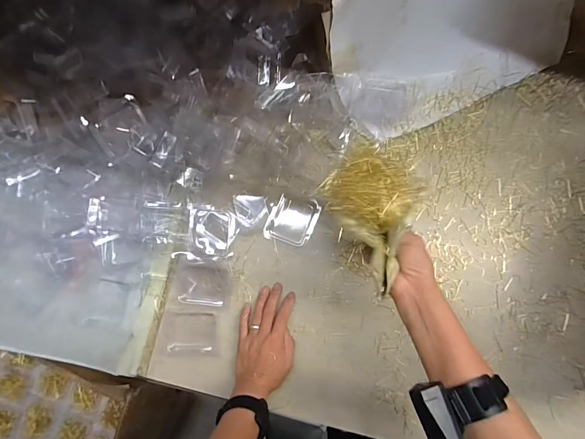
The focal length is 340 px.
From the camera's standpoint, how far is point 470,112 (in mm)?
603

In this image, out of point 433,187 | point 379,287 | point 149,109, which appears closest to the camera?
point 379,287

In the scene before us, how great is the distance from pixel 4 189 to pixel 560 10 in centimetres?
96.5

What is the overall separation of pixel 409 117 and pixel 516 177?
8.14 inches

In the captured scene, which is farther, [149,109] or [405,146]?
[405,146]

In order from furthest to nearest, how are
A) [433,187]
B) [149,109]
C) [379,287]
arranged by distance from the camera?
1. [433,187]
2. [149,109]
3. [379,287]

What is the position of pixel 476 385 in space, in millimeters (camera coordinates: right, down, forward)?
(193, 174, 361)

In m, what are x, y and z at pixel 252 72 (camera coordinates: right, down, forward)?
(-0.062, -0.231, 0.540)

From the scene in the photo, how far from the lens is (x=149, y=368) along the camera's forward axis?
1.831 feet

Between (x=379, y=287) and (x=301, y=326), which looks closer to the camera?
(x=379, y=287)

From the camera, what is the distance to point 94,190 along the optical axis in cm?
54.8

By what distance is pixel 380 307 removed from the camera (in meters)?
0.557

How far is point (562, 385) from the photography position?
54.0 cm

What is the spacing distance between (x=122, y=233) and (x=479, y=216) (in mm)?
599

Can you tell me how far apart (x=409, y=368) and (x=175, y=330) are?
383mm

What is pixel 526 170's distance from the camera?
0.588 metres

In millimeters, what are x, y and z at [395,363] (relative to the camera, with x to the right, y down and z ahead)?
(164, 230, 549)

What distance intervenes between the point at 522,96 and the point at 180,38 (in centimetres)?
58.2

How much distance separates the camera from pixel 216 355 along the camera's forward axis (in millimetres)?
552

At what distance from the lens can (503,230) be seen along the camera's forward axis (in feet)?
1.874

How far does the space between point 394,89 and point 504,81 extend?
19.5cm

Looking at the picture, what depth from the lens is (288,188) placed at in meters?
0.597
